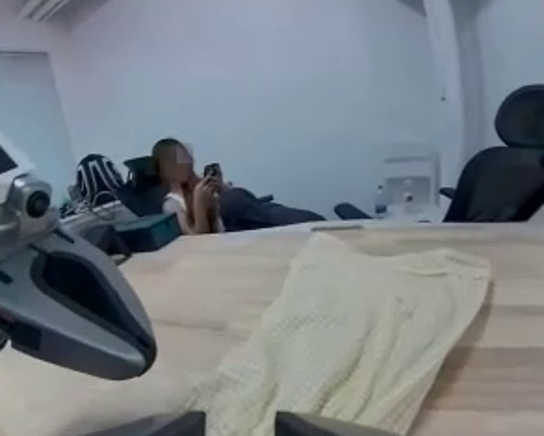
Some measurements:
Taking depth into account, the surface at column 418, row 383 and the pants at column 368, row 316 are 10.8 cm apart.
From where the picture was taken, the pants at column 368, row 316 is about 29.0 cm away.
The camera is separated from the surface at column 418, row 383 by 18.4 cm.
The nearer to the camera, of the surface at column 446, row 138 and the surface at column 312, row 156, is the surface at column 446, row 138.
